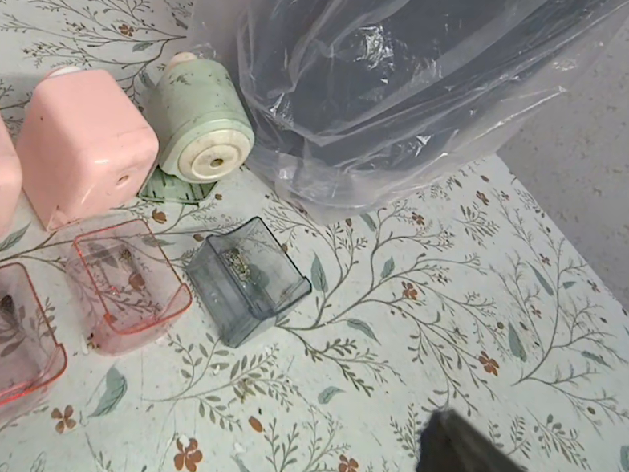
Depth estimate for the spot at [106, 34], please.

41.4 cm

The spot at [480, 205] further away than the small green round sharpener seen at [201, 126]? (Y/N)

Y

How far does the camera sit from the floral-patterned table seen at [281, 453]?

32.5 cm

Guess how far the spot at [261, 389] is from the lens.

33.6 cm

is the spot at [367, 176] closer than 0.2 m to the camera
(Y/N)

N

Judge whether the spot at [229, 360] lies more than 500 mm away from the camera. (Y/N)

N

